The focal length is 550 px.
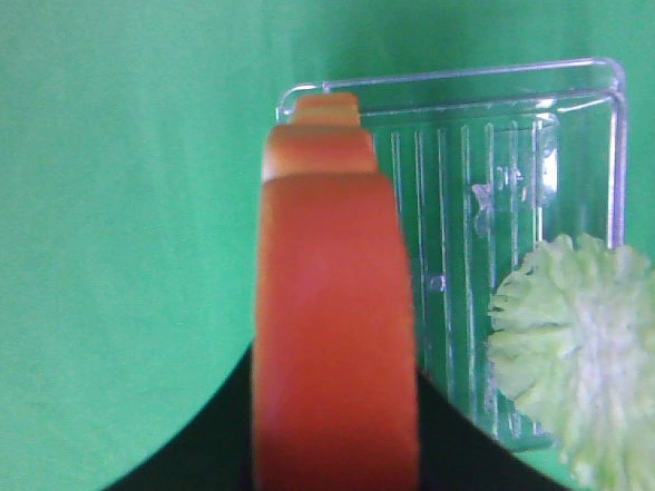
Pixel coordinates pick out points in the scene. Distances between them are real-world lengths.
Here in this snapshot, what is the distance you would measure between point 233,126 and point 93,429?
0.182 metres

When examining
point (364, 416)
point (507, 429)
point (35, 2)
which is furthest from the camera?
point (507, 429)

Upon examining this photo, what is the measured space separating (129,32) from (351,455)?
0.813ft

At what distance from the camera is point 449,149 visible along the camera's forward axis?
0.863 feet

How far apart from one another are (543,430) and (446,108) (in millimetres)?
174

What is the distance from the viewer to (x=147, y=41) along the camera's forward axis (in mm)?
256

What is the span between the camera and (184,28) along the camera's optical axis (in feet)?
0.833

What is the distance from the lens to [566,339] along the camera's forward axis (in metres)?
0.259

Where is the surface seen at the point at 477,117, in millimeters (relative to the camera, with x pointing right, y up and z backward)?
(70, 60, -258)

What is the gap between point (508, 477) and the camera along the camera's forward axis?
69mm

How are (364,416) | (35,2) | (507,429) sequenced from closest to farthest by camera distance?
(364,416) → (35,2) → (507,429)

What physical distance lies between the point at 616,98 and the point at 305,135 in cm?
22.5

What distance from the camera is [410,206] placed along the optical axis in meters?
0.270

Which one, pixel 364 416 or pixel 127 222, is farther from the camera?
pixel 127 222

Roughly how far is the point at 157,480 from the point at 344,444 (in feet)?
0.078

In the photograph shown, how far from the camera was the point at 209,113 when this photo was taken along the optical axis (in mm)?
263

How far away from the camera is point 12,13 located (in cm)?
25.5

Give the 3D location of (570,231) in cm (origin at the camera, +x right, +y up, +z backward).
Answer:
(11.7, 0.7, -26.9)

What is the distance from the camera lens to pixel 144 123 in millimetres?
266

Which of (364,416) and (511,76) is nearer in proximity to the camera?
(364,416)

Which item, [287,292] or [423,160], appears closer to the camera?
[287,292]

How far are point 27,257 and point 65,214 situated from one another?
32 mm

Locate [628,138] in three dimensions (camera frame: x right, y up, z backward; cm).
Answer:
(14.1, 5.0, -26.0)
